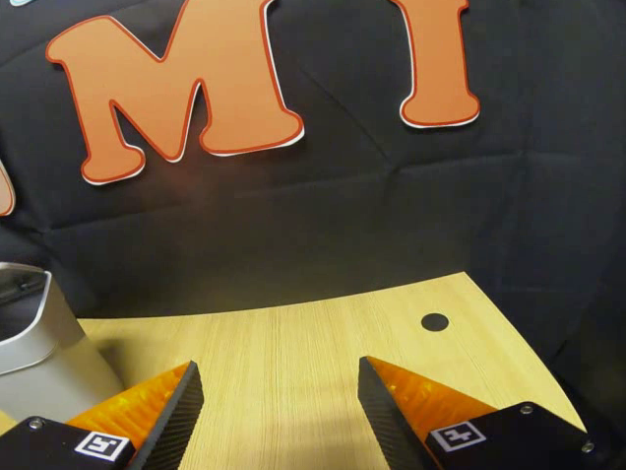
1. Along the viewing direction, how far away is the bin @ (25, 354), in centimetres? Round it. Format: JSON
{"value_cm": 24}
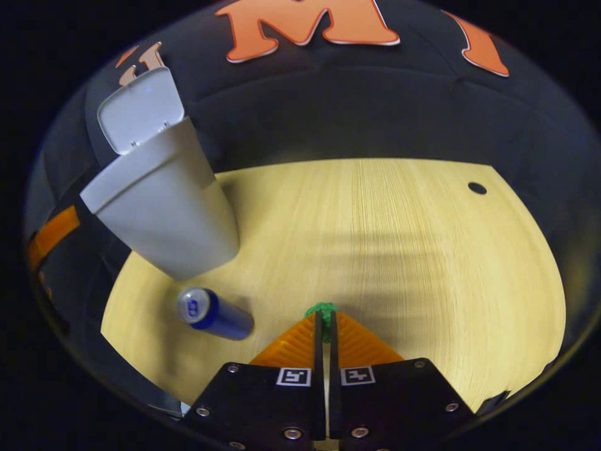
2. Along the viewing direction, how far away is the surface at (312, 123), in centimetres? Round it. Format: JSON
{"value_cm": 48}
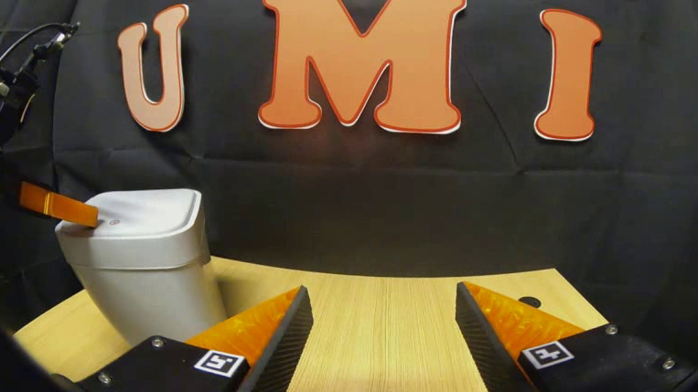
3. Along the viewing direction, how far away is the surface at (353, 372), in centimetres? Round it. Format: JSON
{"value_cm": 40}
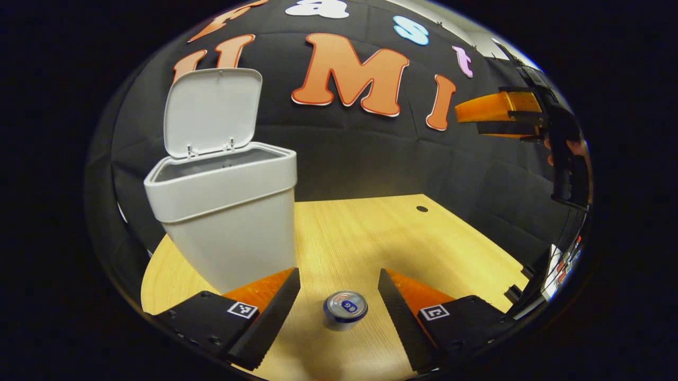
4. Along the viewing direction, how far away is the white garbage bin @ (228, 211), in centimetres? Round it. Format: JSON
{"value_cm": 17}
